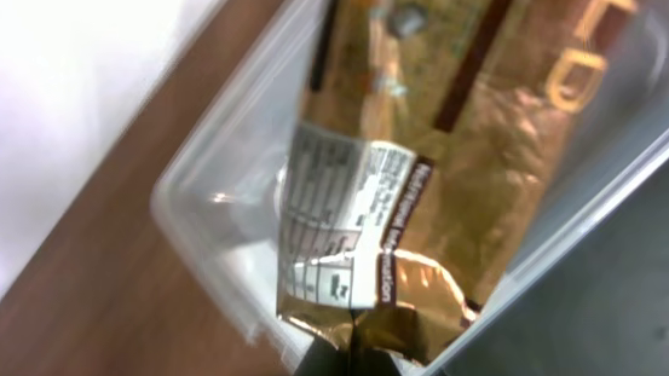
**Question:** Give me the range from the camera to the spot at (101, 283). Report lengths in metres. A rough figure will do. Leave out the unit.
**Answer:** 0.40

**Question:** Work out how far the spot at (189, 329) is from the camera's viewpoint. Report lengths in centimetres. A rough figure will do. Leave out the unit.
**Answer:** 36

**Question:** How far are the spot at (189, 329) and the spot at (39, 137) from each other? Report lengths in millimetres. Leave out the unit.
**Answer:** 210

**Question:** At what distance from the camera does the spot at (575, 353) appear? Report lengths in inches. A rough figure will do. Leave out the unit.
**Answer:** 10

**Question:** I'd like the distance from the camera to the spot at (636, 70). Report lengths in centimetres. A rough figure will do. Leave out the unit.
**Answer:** 25

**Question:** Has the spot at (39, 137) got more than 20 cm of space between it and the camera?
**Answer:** Yes.

